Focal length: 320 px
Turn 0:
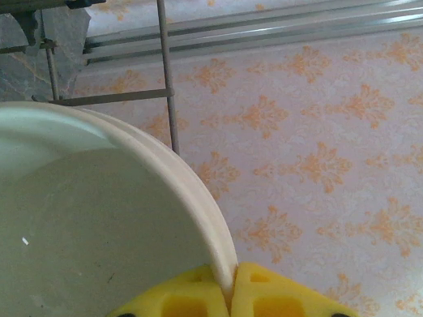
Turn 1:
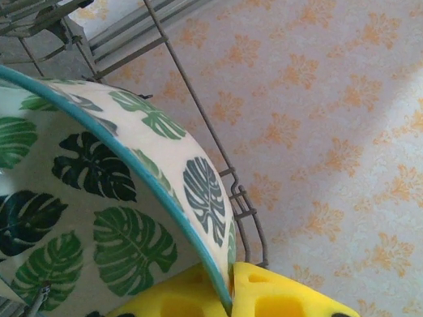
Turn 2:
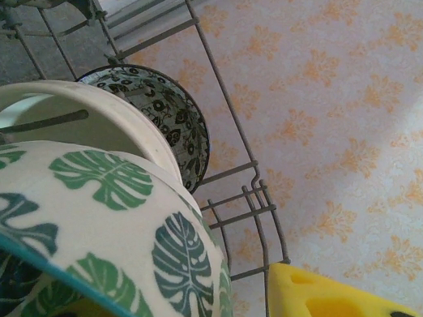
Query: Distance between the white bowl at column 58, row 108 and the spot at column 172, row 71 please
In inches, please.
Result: 15.8 inches.
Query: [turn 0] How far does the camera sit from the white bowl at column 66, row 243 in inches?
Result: 5.3 inches.
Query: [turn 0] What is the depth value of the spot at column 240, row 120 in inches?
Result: 15.3 inches.
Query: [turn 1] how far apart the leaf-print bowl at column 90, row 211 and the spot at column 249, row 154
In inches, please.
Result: 14.0 inches.
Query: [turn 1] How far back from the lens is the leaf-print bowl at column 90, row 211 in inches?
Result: 5.6 inches.
